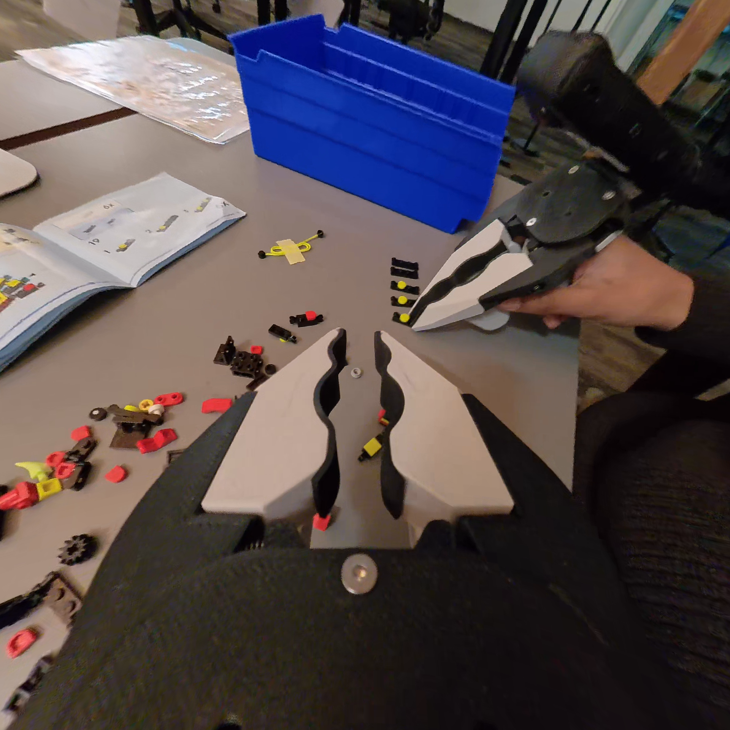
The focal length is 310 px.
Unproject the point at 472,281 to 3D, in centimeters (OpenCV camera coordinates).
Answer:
(8.1, -6.4, 23.3)

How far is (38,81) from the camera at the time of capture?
371mm

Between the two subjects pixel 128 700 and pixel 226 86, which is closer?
pixel 128 700

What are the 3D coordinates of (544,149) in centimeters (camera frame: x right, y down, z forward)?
(155.1, -186.6, 264.9)

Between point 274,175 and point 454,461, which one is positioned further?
point 274,175

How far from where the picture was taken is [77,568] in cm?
14.7

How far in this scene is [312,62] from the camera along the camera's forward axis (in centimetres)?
41.6

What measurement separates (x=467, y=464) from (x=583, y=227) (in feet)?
0.62

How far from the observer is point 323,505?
0.248 feet

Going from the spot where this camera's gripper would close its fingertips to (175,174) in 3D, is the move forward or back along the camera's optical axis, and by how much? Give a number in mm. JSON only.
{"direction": "forward", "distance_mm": 175}

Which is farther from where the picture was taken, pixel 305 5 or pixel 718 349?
pixel 305 5

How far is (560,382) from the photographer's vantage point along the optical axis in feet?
0.91

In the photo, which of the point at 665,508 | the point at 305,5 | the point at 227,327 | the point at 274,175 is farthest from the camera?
the point at 305,5

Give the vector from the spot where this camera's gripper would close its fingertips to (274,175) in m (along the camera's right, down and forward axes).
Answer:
(-0.107, -0.210, 0.211)

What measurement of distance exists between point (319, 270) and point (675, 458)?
0.30 metres

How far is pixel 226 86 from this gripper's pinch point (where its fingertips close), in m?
0.55

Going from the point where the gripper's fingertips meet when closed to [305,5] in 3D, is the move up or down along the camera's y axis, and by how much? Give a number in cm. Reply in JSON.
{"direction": "up", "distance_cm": 265.6}

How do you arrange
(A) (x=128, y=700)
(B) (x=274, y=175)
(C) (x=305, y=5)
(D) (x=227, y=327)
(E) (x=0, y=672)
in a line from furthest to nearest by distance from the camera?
(C) (x=305, y=5)
(B) (x=274, y=175)
(D) (x=227, y=327)
(E) (x=0, y=672)
(A) (x=128, y=700)

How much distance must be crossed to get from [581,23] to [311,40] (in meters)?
5.54

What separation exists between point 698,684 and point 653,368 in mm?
331

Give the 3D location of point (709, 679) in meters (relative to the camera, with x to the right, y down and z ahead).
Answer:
(0.144, 0.132, 0.128)

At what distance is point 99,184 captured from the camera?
0.29m

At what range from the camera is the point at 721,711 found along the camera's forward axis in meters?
0.12

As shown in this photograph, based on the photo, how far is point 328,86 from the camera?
29.1 cm

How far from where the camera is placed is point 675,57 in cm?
166.9

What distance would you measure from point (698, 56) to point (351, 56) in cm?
247.3

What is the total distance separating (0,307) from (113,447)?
4.63 inches
